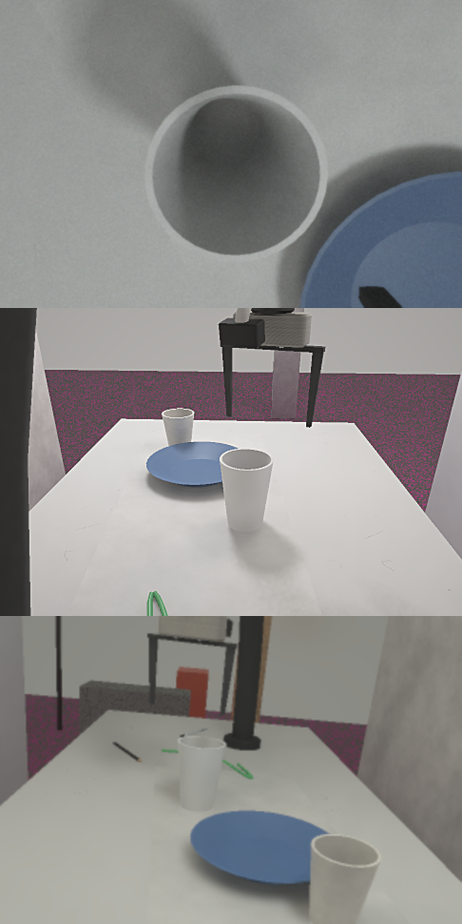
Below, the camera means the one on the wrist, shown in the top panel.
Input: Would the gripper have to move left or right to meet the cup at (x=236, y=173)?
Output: right
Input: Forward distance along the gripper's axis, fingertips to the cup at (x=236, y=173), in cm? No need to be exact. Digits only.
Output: 13
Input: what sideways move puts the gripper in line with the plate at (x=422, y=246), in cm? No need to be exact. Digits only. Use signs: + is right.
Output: 15
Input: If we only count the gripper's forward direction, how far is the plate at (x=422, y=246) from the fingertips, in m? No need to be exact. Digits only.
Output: 0.14
